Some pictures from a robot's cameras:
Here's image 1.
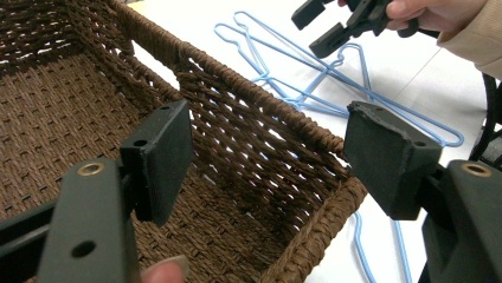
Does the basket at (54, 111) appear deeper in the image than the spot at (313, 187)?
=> Yes
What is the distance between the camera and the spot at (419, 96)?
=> I'd say 37.4 centimeters.
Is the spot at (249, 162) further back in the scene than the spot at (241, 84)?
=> Yes
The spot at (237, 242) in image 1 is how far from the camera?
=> I'd estimate 20.1 centimeters.
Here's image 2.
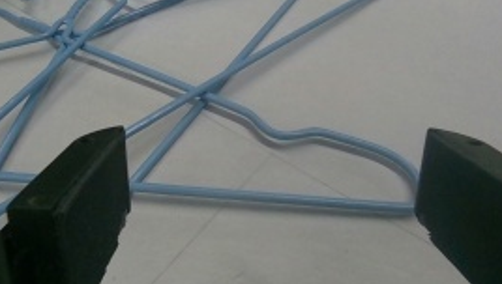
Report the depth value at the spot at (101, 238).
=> It's about 8.0 centimeters away.
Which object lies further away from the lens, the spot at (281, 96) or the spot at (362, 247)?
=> My answer is the spot at (281, 96).
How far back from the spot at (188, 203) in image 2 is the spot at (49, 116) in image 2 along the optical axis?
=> My estimate is 3.3 centimeters.
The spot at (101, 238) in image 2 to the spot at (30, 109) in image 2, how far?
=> 16.8 centimeters
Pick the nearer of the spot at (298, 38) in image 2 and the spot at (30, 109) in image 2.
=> That's the spot at (30, 109) in image 2.
